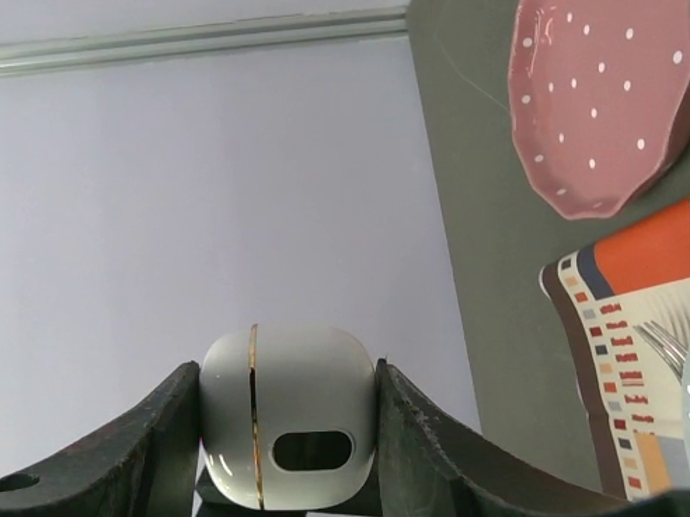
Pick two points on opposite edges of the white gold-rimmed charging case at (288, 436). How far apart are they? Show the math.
Physical span ~ 4.6 cm
Edge pixels: (288, 327), (288, 510)
Span in pixels = 510 - 327 = 183 px
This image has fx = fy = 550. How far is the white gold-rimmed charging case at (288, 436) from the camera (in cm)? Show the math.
Depth = focal length * physical span / span in pixels = 550 * 4.6 / 183 = 13.8 cm
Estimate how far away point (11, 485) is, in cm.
7.1
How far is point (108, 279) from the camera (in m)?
0.734
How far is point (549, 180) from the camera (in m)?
0.430
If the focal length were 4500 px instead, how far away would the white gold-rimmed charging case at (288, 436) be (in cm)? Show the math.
Depth = focal length * physical span / span in pixels = 4500 * 4.6 / 183 = 113.1 cm
